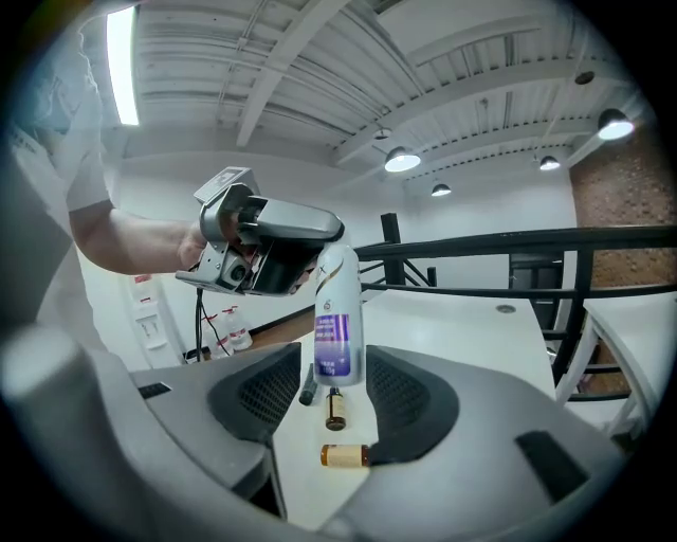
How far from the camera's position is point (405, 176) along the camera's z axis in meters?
4.828

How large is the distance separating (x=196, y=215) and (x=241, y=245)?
2273 millimetres

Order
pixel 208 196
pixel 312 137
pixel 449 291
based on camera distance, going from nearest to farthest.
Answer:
pixel 208 196 → pixel 449 291 → pixel 312 137

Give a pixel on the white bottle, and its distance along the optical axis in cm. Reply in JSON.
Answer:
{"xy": [336, 328], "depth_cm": 11.0}

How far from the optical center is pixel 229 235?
0.137 m

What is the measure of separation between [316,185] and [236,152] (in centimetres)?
147.7

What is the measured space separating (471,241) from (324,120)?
9.162 feet

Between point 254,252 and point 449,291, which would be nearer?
point 254,252

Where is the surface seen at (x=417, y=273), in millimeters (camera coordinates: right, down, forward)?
(1371, 146, 2475)

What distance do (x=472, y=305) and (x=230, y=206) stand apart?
0.678m

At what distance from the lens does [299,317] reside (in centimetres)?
253.8

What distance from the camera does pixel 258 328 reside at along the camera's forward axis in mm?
2150

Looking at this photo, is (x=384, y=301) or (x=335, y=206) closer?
(x=384, y=301)

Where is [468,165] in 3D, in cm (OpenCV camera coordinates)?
(411.6, -306.6, 358.5)

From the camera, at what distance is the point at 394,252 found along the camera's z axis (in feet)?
2.566

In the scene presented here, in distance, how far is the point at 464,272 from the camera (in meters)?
4.180

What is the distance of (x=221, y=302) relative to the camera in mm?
1847

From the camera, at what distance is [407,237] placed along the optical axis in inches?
196.98
